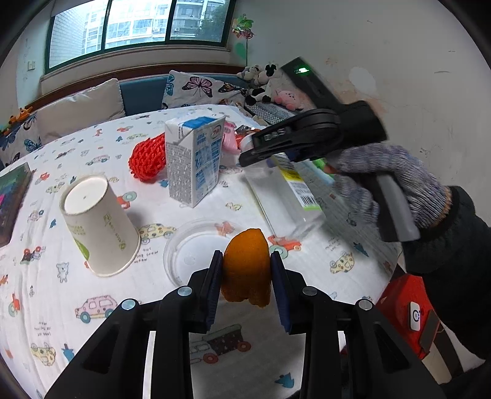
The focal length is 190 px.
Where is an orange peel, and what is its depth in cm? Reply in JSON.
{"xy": [247, 263], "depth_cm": 11.0}
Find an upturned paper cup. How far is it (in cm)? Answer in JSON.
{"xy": [98, 227], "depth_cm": 11.9}
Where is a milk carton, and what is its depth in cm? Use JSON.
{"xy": [193, 162], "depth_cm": 19.0}
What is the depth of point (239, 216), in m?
0.241
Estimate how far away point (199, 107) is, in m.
0.551
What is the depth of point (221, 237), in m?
0.212
